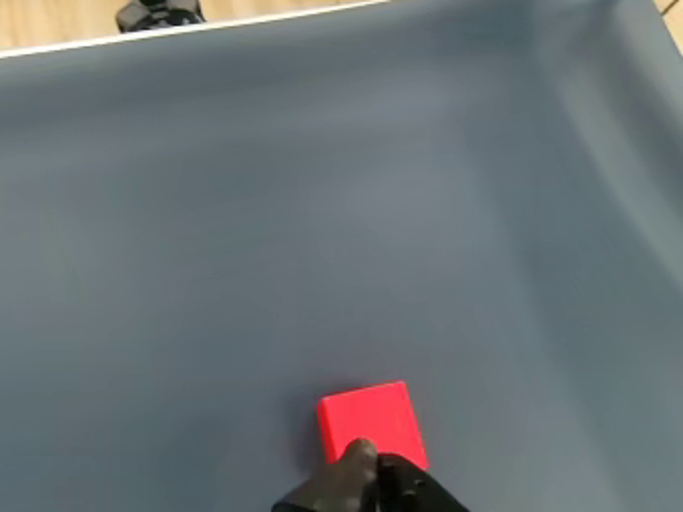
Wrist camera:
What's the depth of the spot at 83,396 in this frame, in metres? 0.163 m
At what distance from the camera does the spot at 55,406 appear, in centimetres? 16.0 cm
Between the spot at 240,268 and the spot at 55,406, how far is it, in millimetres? 82 mm
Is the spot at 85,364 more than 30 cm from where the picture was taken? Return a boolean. false
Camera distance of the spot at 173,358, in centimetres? 17.3 cm
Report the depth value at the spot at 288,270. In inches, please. 7.5 in
